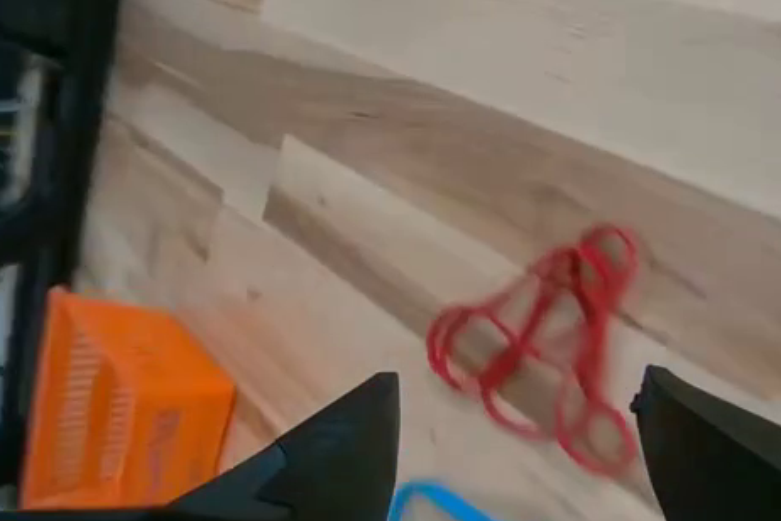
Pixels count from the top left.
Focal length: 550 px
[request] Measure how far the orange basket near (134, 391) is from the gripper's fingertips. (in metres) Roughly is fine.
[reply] 0.21 m from the fingertips.
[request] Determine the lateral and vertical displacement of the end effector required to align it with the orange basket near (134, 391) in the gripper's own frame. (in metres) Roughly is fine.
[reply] Go 0.16 m to the left and 0.07 m down.
